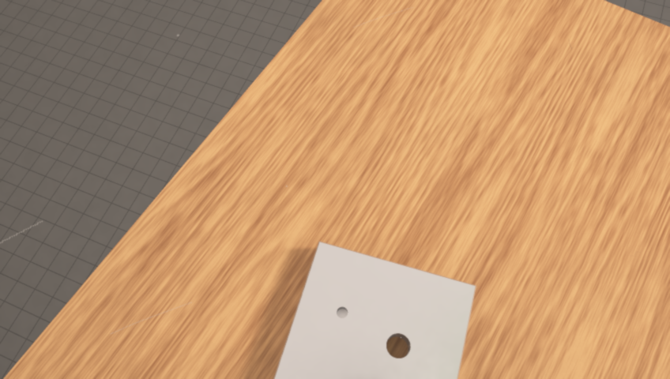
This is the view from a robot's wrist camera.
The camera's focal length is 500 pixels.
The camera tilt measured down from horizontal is 66 deg.
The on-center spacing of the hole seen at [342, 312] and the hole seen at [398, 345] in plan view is 24 mm.
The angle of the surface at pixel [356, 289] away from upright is 90 deg.
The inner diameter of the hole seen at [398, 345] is 9 mm.
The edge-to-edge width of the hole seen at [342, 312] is 4 mm.
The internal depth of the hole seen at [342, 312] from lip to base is 4 mm.
